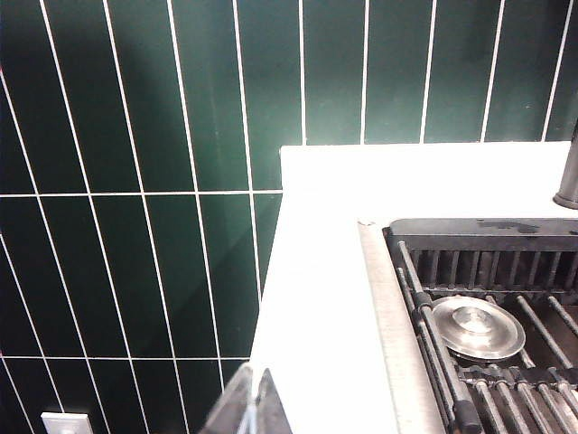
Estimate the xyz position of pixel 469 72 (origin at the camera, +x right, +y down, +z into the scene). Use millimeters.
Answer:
(208, -176, 498)

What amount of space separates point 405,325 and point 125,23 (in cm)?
46.0

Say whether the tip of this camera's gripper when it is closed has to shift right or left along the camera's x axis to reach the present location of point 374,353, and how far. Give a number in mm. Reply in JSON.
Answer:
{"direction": "right", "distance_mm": 60}

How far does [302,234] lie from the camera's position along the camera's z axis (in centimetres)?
43.2

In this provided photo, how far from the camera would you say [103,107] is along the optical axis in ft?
1.738

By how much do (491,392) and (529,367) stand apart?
0.045 m

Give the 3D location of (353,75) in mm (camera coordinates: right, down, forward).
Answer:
(70, -175, 505)

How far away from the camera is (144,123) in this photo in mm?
537

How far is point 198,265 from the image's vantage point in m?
0.617

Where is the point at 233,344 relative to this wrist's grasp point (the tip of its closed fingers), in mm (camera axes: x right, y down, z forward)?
(-95, 170, 580)

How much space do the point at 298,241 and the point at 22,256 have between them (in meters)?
0.469

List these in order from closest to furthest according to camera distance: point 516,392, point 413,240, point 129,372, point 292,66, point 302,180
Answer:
point 516,392 < point 413,240 < point 292,66 < point 302,180 < point 129,372

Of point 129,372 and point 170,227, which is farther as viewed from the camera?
point 129,372

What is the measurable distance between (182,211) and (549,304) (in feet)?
1.518

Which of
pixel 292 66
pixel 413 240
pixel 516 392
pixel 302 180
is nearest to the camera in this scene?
pixel 516 392

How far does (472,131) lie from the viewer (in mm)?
527

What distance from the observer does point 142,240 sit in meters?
0.605

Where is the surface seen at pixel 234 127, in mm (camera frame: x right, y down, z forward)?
(-81, -119, 534)

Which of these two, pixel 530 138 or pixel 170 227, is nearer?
pixel 530 138

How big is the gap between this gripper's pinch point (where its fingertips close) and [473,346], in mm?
311

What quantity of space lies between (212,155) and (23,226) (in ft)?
1.015

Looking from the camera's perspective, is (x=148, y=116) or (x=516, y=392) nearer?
(x=516, y=392)

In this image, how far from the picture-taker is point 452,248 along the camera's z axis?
1.367 ft

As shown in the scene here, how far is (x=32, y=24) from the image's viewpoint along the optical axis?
19.45 inches

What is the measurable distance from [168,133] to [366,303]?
36.1 centimetres

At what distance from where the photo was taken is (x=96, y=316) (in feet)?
2.181

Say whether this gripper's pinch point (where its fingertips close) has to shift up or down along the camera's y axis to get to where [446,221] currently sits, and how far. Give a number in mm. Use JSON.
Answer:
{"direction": "up", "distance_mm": 34}
